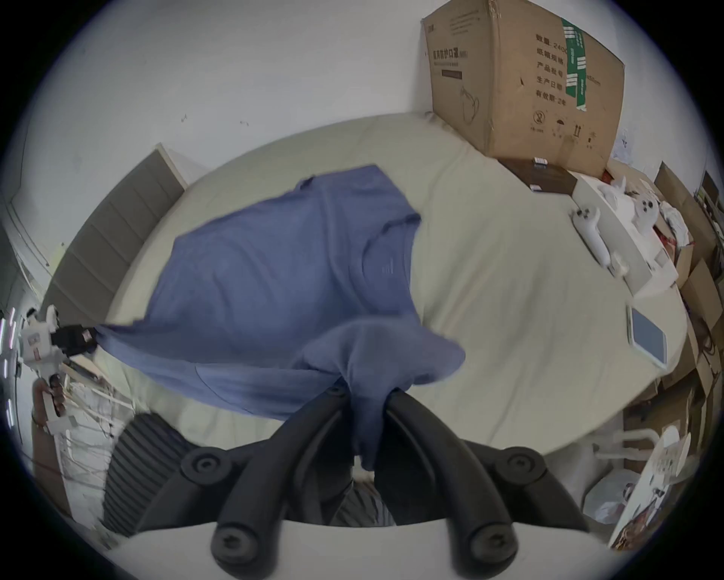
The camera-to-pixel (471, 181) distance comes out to 14.4 inches.
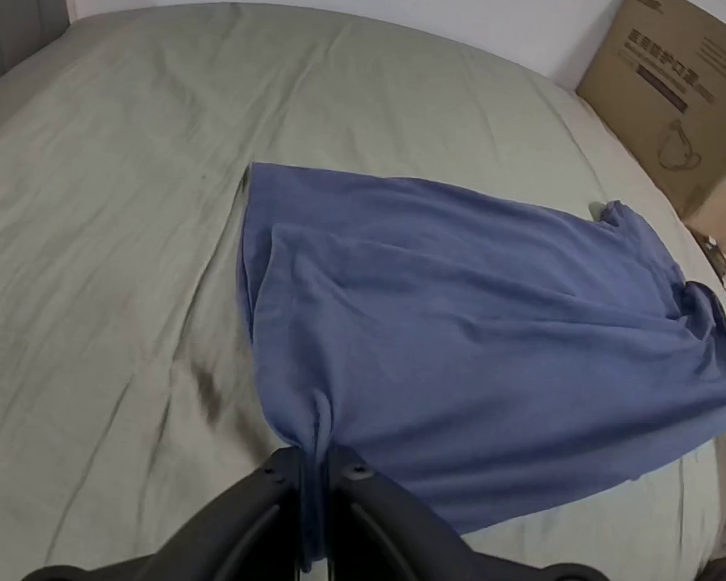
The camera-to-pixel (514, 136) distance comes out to 19.1 inches.
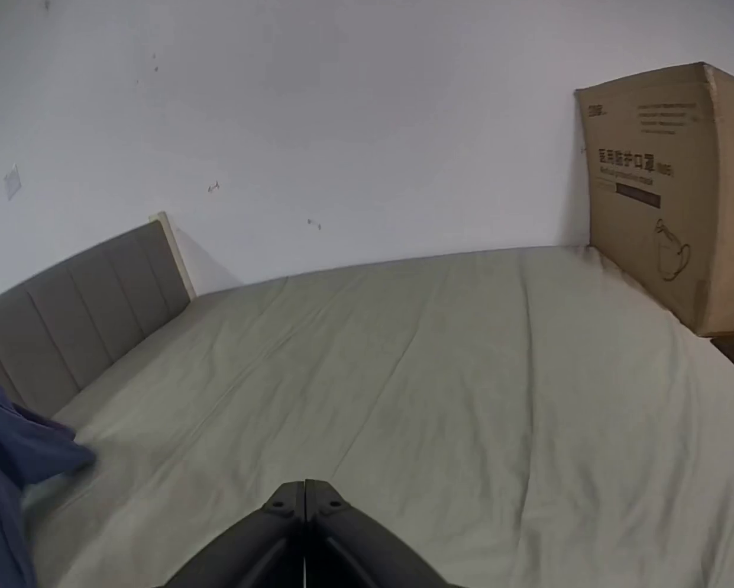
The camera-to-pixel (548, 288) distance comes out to 28.3 inches.
